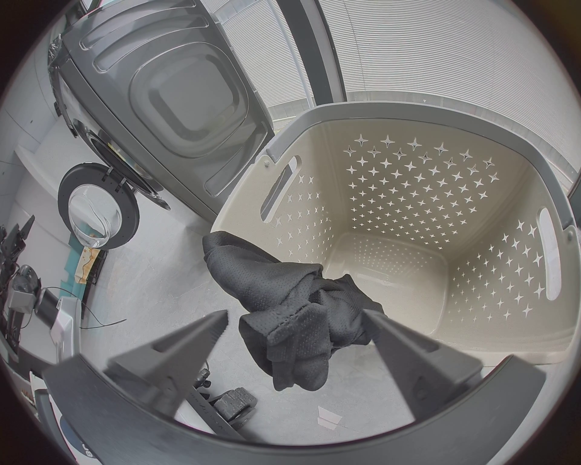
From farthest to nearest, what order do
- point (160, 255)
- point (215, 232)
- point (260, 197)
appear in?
1. point (160, 255)
2. point (260, 197)
3. point (215, 232)

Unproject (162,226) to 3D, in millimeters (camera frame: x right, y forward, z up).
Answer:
(-977, 991, 41)

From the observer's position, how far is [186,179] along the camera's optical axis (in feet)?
0.973

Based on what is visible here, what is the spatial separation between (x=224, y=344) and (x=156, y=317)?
49.9 cm

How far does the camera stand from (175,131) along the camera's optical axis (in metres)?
0.244

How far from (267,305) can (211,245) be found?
0.070m

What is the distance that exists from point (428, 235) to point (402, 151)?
0.758 ft

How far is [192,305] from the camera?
21.43 inches

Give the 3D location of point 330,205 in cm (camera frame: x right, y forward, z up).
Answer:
(8.9, 34.1, 6.0)

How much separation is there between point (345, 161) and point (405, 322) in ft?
1.271

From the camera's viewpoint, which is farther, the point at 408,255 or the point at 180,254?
the point at 180,254

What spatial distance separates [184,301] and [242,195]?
0.669m

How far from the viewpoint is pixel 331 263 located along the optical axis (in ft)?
1.426

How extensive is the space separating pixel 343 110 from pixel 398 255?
0.373 meters

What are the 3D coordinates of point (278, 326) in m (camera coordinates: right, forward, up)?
(-0.006, 0.070, -0.046)

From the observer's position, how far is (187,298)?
0.570 meters

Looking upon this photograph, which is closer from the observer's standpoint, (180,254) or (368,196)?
(368,196)

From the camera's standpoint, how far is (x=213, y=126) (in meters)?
0.313

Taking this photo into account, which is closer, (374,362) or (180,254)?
(374,362)

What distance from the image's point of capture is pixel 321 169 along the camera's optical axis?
0.881ft

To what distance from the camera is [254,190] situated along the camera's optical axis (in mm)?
171

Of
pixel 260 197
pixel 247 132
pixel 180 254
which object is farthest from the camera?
pixel 180 254

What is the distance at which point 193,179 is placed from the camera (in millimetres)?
310
